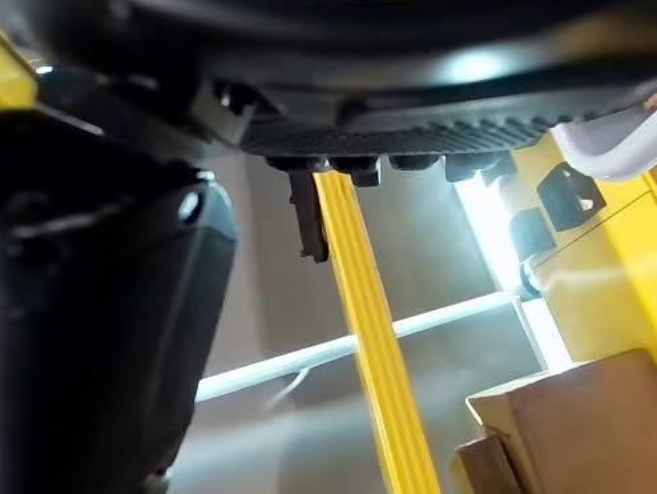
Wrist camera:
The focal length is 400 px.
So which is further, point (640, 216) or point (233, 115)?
point (640, 216)
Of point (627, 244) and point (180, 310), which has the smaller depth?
point (180, 310)
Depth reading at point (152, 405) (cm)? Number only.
6.9
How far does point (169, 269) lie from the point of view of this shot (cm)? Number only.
6.2
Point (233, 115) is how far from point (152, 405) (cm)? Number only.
5.0
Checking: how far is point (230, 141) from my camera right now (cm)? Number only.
7.0
